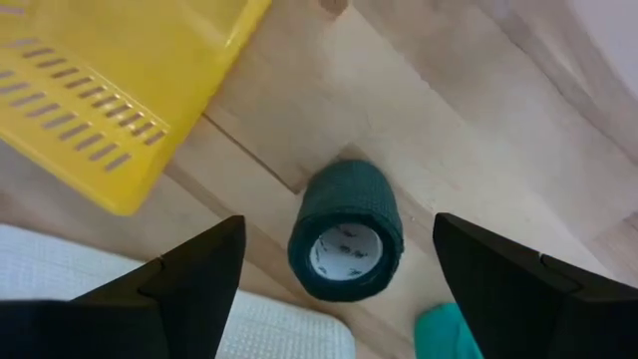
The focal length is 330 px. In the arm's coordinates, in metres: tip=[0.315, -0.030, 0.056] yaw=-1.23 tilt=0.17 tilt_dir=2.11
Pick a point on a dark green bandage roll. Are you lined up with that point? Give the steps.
Dark green bandage roll: pixel (346, 240)
Going straight down, the gripper lands at: (350, 215)
Gap right in the image ≈ -0.002 m
Gap up in the image ≈ -0.021 m
Image right, in the arm's axes = (cos(yaw), sin(yaw)) = (cos(-1.23), sin(-1.23)) = (0.334, -0.942)
Image up, in the arm's axes = (-sin(yaw), cos(yaw)) = (0.942, 0.334)
Move = gap right · image right + gap up · image up = -0.002 · (0.334, -0.942) + (-0.021) · (0.942, 0.334) = (-0.020, -0.005) m
Target = tip + move = (0.315, -0.030) + (-0.020, -0.005) = (0.295, -0.035) m
Length of the move = √((-0.020)² + (-0.005)²) = 0.021 m
Lined up (within 0.02 m)? 0.021 ≥ 0.02, so no
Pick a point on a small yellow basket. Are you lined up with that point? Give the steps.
Small yellow basket: pixel (116, 64)
Going straight down, the gripper lands at: (350, 215)
Gap right in the image ≈ -0.123 m
Gap up in the image ≈ 0.050 m
Image right, in the arm's axes = (cos(yaw), sin(yaw)) = (cos(-1.23), sin(-1.23)) = (0.334, -0.942)
Image up, in the arm's axes = (-sin(yaw), cos(yaw)) = (0.942, 0.334)
Move = gap right · image right + gap up · image up = -0.123 · (0.334, -0.942) + 0.050 · (0.942, 0.334) = (0.006, 0.133) m
Target = tip + move = (0.315, -0.030) + (0.006, 0.133) = (0.321, 0.103) m
Length of the move = √(0.006² + 0.133²) = 0.133 m
Lined up (within 0.02 m)? 0.133 ≥ 0.02, so no
